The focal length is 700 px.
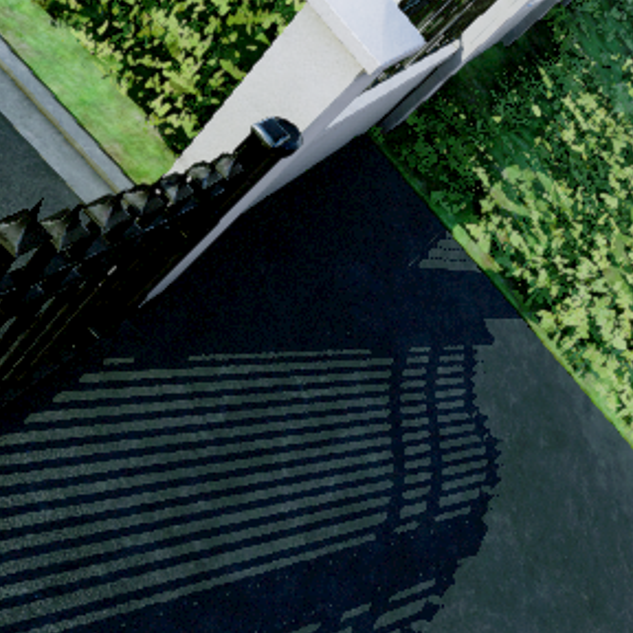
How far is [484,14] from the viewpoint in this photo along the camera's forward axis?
218 inches

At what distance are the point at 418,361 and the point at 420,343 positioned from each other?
0.56 ft

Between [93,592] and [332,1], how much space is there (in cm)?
302

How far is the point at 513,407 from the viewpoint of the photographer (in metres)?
6.14

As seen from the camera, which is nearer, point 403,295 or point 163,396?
point 163,396

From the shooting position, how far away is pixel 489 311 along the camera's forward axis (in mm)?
6516

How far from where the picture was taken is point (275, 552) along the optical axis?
4477mm

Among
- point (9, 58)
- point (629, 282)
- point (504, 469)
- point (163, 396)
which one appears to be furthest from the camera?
point (629, 282)

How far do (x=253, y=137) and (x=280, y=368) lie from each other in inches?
98.0

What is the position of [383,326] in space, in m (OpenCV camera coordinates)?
(0.57, 0.06, 5.69)

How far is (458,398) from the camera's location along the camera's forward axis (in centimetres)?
581

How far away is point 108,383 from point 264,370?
3.25 ft

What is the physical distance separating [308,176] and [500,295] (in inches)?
87.7

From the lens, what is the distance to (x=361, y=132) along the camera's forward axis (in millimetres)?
6471

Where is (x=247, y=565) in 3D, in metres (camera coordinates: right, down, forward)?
(-0.33, 1.38, 4.36)

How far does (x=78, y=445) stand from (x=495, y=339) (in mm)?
3654

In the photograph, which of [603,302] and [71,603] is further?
[603,302]

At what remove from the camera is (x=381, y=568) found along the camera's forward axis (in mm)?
4801

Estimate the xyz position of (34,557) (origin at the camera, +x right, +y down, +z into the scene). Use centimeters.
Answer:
(-126, 109, 386)

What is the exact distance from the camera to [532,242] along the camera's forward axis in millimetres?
7439

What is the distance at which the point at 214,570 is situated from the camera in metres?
4.26

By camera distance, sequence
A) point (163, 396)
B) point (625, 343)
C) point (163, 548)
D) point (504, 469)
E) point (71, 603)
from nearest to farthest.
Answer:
point (71, 603) → point (163, 548) → point (163, 396) → point (504, 469) → point (625, 343)
